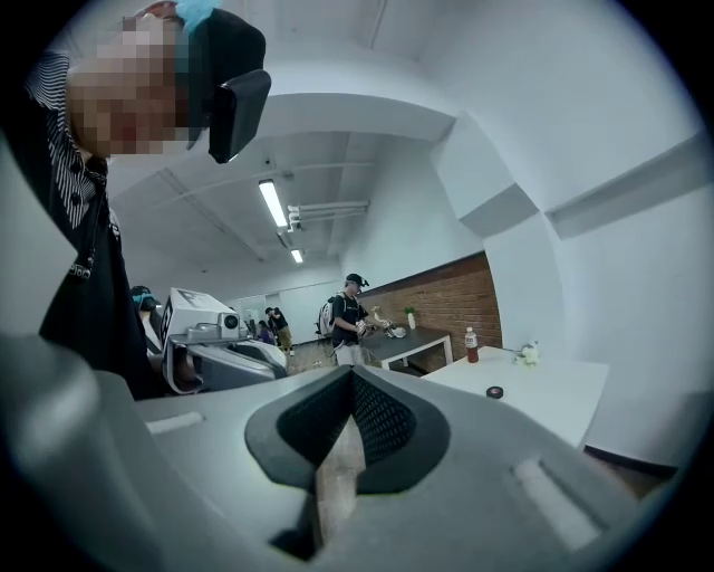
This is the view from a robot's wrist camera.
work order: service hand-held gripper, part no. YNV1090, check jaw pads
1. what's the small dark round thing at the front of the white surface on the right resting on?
it's resting on the white table.
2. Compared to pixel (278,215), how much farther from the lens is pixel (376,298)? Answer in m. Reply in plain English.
Around 0.86 m, I think.
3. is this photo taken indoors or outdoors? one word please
indoors
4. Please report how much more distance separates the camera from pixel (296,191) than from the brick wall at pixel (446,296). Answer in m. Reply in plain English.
Just about 0.83 m.
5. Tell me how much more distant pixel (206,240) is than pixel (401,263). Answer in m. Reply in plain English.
1.06 m behind.
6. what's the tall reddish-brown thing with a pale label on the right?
a bottle of drink
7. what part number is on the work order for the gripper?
YNV1090
